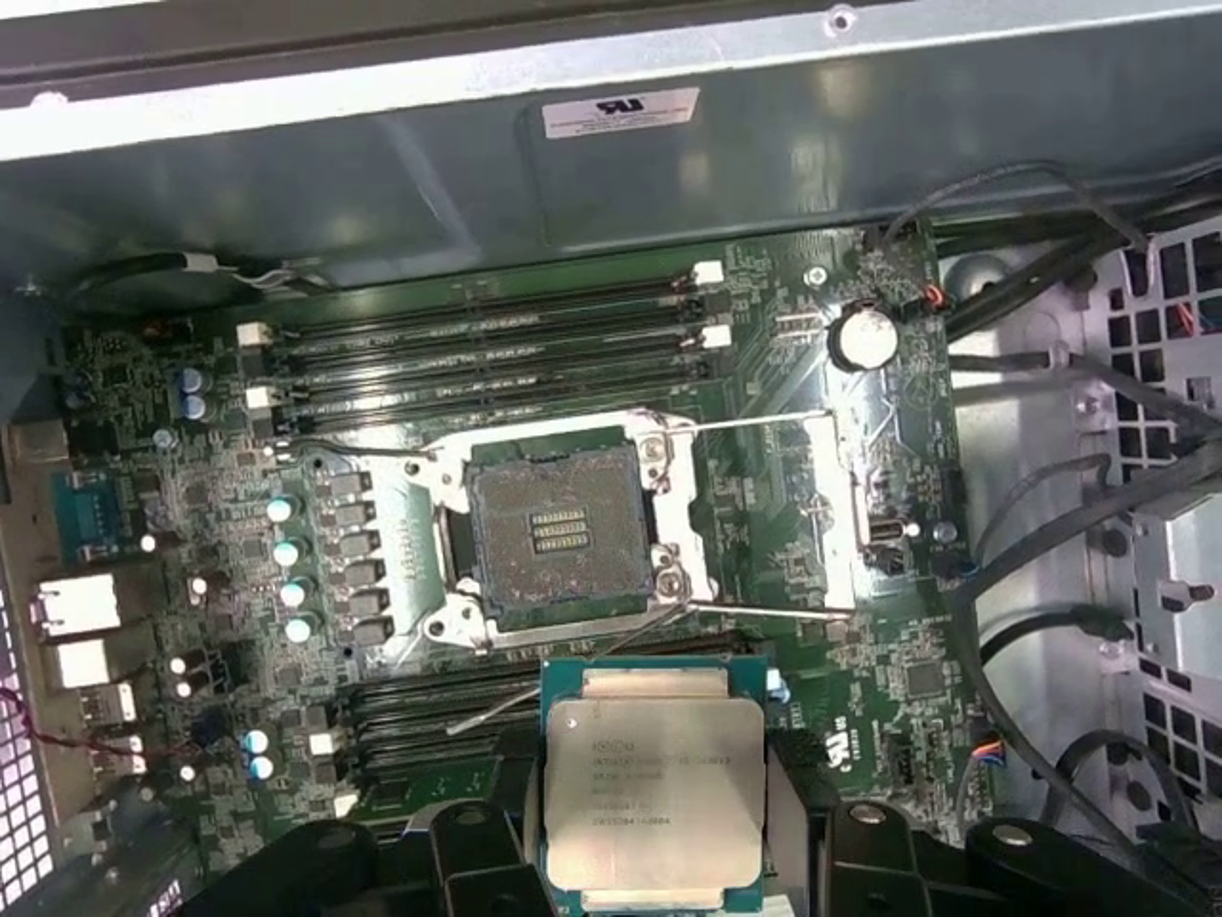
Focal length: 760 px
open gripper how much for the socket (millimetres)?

about 86 mm

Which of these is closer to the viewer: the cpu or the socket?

the cpu

